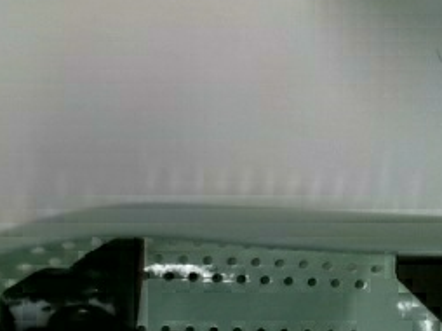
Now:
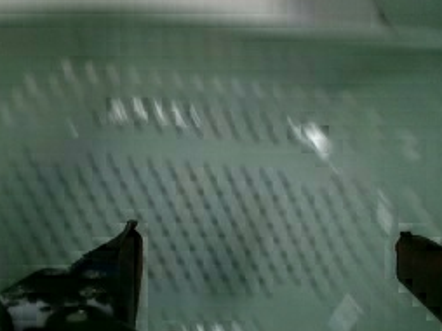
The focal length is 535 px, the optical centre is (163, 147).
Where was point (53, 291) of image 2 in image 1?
on the gripper
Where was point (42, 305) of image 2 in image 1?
on the gripper
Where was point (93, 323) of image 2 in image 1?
on the gripper
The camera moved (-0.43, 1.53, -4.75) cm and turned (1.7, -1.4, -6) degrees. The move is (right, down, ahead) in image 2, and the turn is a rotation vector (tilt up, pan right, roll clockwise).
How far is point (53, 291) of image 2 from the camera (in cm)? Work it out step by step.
In image 1: it moves with the camera, so can't triangulate
Estimated depth ≈ 11.2 cm
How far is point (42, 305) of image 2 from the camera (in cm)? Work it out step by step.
In image 1: it moves with the camera, so can't triangulate
Estimated depth ≈ 10.6 cm
